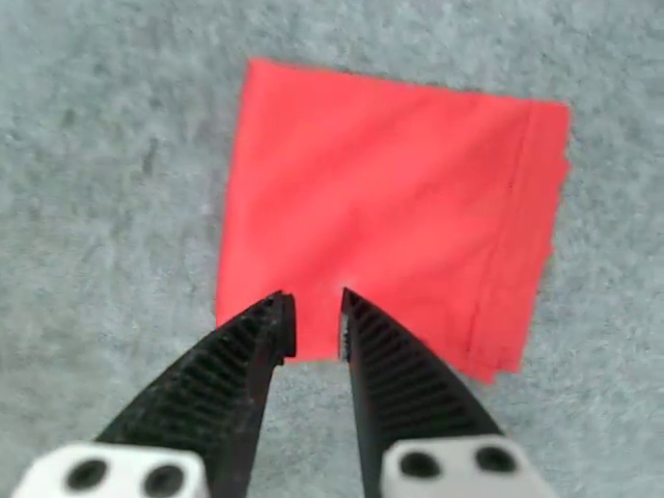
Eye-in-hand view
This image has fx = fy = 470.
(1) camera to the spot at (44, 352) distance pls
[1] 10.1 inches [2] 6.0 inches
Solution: [1] 10.1 inches
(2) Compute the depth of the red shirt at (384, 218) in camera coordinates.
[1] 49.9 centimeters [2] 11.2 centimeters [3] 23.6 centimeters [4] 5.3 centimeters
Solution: [3] 23.6 centimeters
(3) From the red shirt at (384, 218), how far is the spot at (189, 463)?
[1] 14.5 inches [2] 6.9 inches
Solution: [2] 6.9 inches
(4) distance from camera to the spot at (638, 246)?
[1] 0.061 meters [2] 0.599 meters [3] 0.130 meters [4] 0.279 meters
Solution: [4] 0.279 meters
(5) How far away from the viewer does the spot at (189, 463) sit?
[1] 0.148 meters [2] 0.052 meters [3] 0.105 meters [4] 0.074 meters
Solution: [4] 0.074 meters
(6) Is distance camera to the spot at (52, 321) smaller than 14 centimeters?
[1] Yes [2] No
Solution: [2] No
